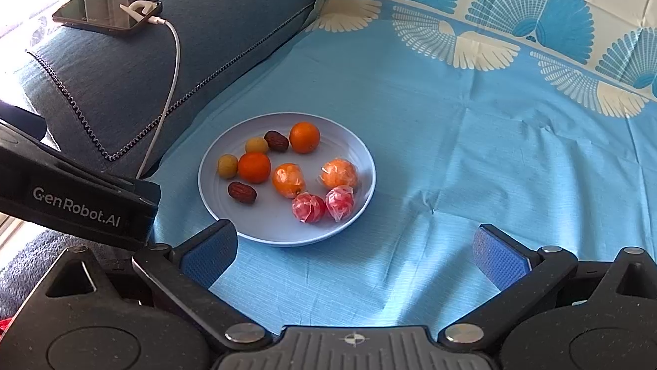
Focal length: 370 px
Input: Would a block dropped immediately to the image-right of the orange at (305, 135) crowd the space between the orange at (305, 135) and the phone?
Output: no
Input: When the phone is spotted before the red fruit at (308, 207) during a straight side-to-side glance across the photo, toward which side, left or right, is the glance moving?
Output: right
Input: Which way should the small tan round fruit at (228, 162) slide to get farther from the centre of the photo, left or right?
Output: left
